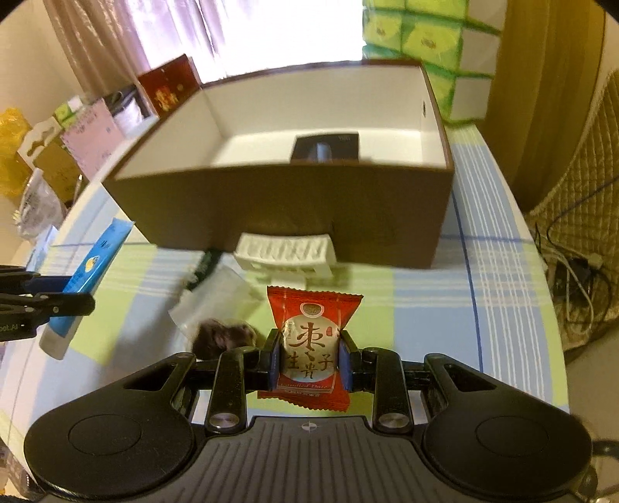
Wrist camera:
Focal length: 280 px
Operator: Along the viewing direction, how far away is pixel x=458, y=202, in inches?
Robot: 11.5 inches.
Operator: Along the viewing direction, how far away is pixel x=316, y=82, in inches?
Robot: 13.5 inches.
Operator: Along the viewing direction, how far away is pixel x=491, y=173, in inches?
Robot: 12.1 inches.
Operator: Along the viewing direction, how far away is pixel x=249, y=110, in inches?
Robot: 15.9 inches.
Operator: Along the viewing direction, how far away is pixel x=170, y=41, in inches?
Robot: 40.8 inches.
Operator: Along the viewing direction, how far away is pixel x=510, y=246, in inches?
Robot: 9.8 inches.
